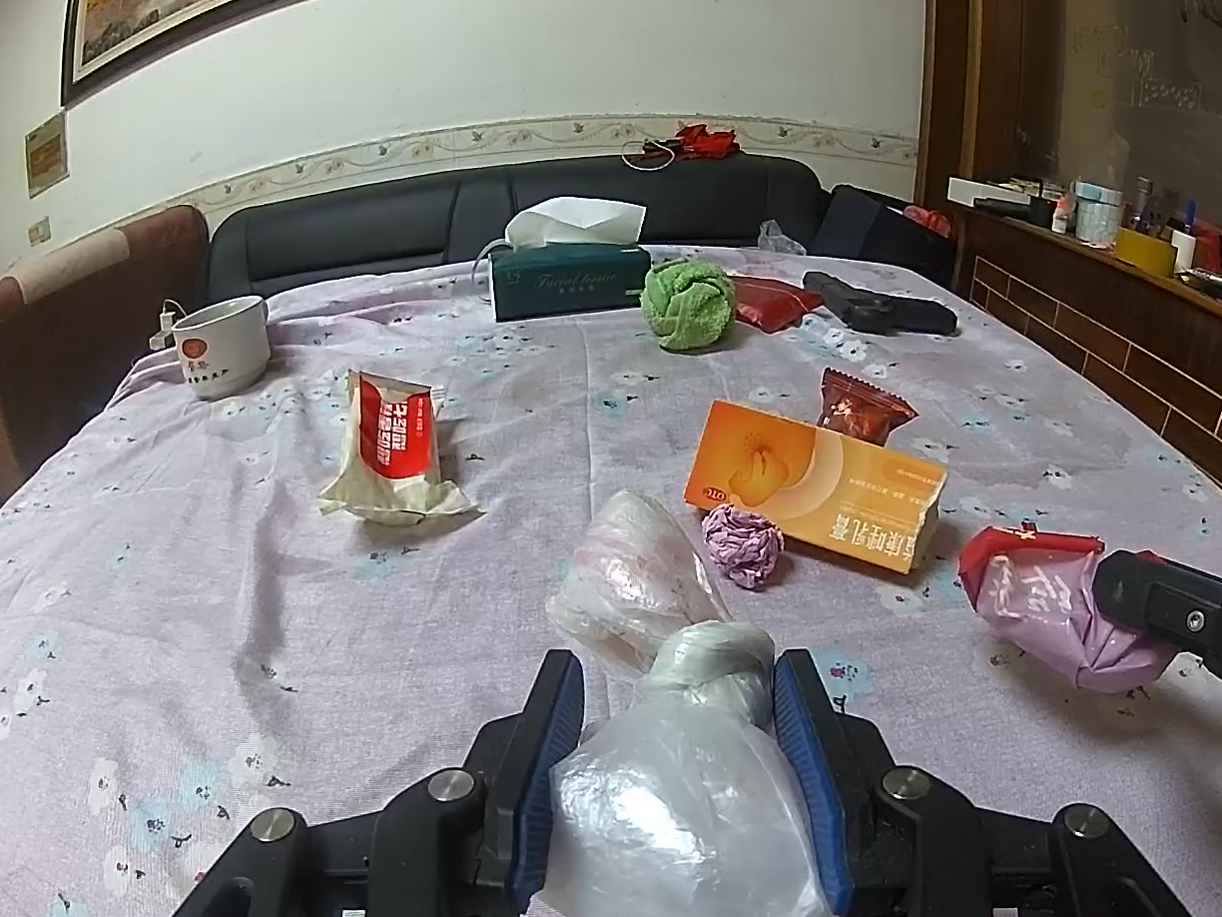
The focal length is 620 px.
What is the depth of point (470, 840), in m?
0.069
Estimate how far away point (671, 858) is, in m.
0.077
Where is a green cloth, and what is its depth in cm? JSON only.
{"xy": [685, 301], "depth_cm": 42.6}
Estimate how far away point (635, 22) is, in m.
1.340
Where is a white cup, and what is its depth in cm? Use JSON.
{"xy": [225, 350], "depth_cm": 36.9}
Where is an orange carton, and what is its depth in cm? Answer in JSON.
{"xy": [846, 494], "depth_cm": 23.8}
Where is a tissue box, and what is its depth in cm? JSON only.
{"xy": [552, 278], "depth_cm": 50.3}
